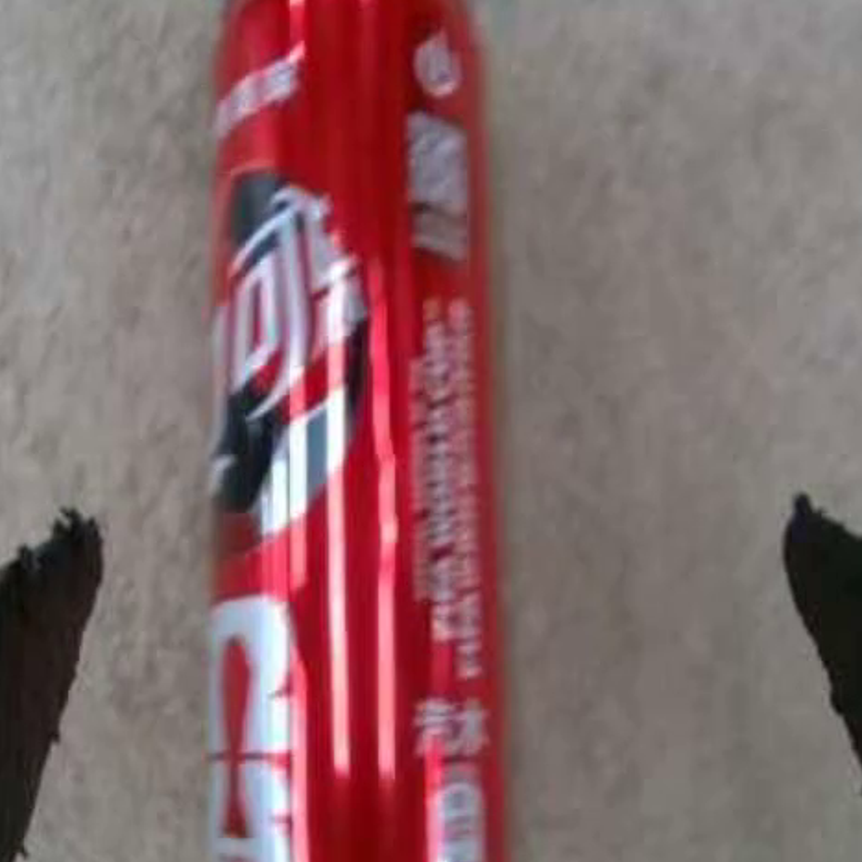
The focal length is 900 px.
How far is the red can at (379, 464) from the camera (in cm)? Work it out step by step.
Physical span ~ 5.2 cm
Edges: (211, 464), (495, 464)
Span in the image = 495 - 211 = 284 px
Depth = focal length * physical span / span in the image = 900 * 5.2 / 284 = 16.5 cm
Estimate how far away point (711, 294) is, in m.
0.204
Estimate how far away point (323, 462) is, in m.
0.156
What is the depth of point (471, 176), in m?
0.172
